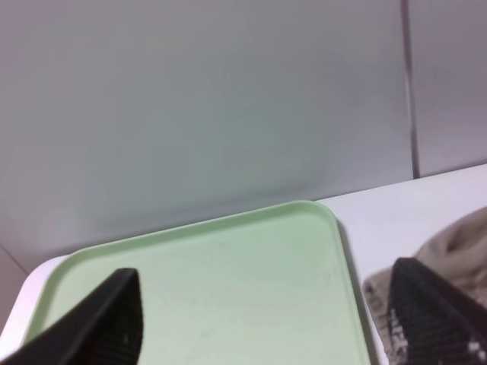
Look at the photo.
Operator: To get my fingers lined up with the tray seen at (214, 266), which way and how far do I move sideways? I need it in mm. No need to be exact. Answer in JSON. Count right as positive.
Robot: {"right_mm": -30}
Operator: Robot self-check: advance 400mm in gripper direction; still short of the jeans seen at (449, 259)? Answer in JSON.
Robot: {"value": false}
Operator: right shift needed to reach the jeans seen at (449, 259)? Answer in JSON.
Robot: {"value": true}
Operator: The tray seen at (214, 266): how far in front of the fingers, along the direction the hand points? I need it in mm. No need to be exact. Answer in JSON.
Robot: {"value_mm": 224}
